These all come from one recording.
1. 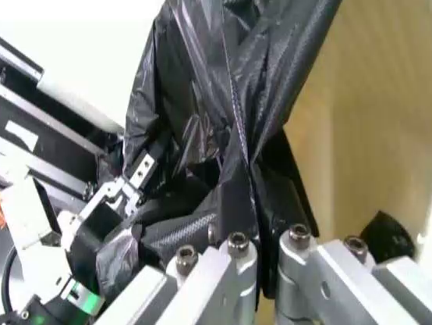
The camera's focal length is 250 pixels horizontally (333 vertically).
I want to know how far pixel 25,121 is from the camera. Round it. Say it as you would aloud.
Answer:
One hundred four centimetres.
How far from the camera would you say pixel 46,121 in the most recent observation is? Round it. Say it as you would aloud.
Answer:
One hundred nine centimetres.
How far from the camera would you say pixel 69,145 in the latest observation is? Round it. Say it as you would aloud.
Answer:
One hundred thirteen centimetres.
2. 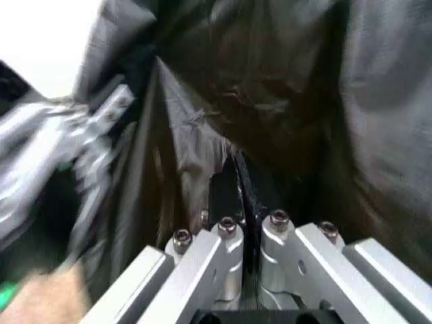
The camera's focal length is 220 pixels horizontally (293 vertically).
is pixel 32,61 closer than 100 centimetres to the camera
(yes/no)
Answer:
Yes.
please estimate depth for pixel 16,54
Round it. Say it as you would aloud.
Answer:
Sixty-four centimetres.
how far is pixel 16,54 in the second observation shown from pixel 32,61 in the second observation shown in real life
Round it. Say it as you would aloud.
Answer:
Four centimetres.
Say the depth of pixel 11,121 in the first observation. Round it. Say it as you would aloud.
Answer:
One hundred one centimetres.
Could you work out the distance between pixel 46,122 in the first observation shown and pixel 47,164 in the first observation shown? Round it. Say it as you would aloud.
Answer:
Fourteen centimetres.
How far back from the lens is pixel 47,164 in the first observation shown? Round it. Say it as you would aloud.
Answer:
One hundred seven centimetres.
